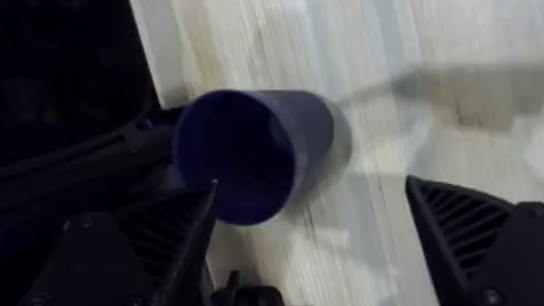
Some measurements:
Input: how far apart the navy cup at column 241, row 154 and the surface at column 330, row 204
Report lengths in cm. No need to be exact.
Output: About 8cm.
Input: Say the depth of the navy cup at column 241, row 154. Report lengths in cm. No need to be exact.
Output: Approximately 29cm.
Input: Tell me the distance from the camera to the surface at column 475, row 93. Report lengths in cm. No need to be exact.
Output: Close to 26cm.
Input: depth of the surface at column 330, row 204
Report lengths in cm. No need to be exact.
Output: Maybe 32cm.
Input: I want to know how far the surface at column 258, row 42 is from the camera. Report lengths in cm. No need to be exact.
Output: Around 31cm.
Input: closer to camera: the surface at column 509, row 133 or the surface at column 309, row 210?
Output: Pretty sure it's the surface at column 509, row 133.
